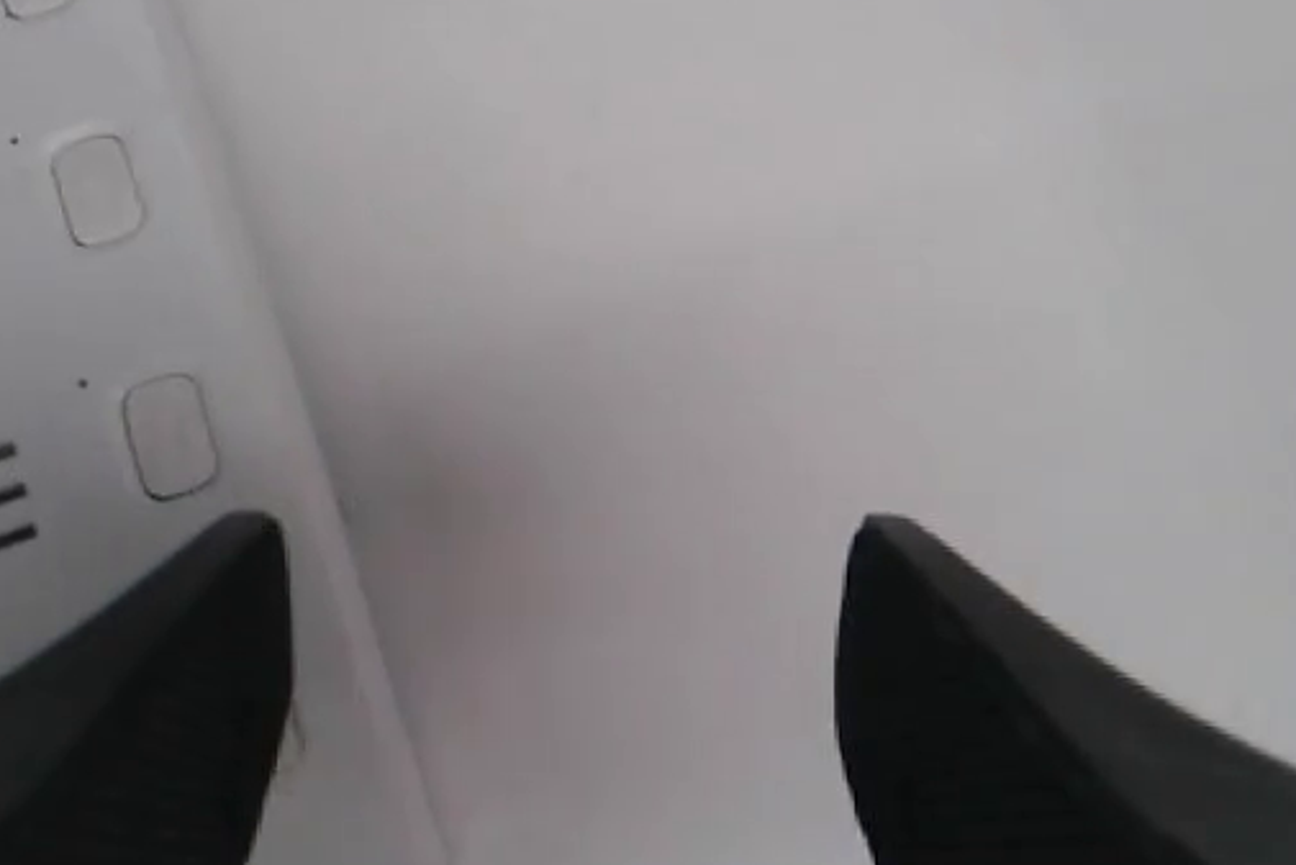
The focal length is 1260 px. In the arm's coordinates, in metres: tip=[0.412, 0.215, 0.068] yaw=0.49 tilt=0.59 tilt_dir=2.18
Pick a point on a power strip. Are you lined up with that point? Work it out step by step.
Power strip: at (32, 376)
Going straight down, the gripper lands at: (585, 648)
Error right in the picture ≈ -0.082 m
Error up in the picture ≈ 0.039 m
Picture right, in the arm's axes = (cos(yaw), sin(yaw)) = (cos(0.49), sin(0.49)) = (0.882, 0.471)
Picture up, in the arm's axes = (-sin(yaw), cos(yaw)) = (-0.471, 0.882)
Move = error right × picture right + error up × picture up = -0.082 × (0.882, 0.471) + 0.039 × (-0.471, 0.882) = (-0.091, -0.004) m
New position = tip + move = (0.412, 0.215) + (-0.091, -0.004) = (0.321, 0.211) m
Length of the move = √((-0.091)² + (-0.004)²) = 0.091 m
Lined up (within 0.02 m)? 0.091 ≥ 0.02, so no
